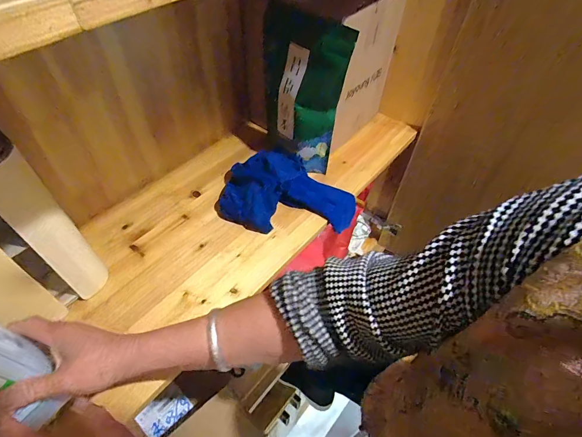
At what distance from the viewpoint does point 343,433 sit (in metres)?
1.896

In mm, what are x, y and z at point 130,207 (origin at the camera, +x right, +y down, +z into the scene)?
(-275, -19, 545)

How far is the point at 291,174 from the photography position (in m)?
0.563

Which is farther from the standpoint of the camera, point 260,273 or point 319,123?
point 319,123

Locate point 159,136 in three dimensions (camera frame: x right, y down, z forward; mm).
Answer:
(-235, -145, 572)

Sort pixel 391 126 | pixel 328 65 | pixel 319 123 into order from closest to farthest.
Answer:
pixel 328 65 < pixel 319 123 < pixel 391 126

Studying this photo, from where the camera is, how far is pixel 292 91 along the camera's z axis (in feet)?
1.672

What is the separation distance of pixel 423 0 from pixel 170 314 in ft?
2.125

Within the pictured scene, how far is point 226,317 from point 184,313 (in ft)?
0.381

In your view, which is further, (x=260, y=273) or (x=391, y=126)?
(x=391, y=126)

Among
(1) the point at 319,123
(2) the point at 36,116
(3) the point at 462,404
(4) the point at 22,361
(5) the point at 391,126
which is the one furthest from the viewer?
(5) the point at 391,126

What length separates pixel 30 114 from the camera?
39.5 cm

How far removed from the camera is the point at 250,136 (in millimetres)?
732

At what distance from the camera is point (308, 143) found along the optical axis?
575 millimetres

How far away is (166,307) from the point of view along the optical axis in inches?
17.11

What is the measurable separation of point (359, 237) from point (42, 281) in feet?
2.462

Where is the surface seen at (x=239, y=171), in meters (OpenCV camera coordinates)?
(-0.095, -0.085, 0.585)

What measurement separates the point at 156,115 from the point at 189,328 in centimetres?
37.8

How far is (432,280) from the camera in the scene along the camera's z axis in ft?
0.838

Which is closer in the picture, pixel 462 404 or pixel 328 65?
pixel 462 404

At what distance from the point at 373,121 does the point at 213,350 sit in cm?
58.3

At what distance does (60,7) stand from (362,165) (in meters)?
0.551

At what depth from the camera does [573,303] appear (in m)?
0.179
